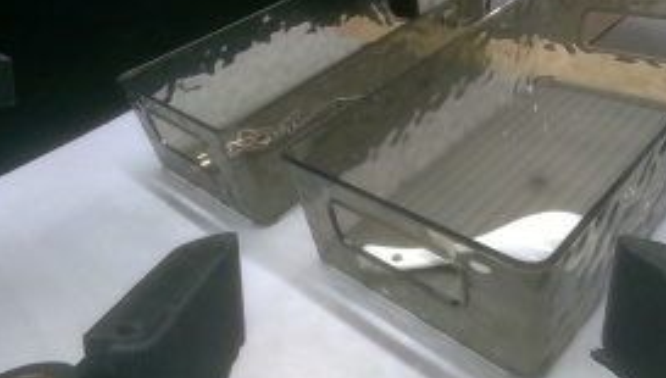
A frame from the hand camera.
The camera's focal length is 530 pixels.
Operator: how far is the spot at <515, 47> from the spot at <45, 267> in real life
Report lengths in cm.
Robot: Approximately 37.1 cm
Operator: As seen in the photo, which lies farther from the camera: the spot at <45, 267> or the spot at <650, 218>?
Robot: The spot at <45, 267>
Operator: Where along the depth axis is the spot at <154, 225>, counting from the camera in cm?
Robot: Approximately 38.8 cm
Operator: I'm trying to figure out if the spot at <245, 269> or the spot at <515, 47> is closer to the camera. Which?
Robot: The spot at <245, 269>
Operator: Give me the range from the camera to the spot at <159, 171>. Report lengths in cm.
Robot: Approximately 44.4 cm
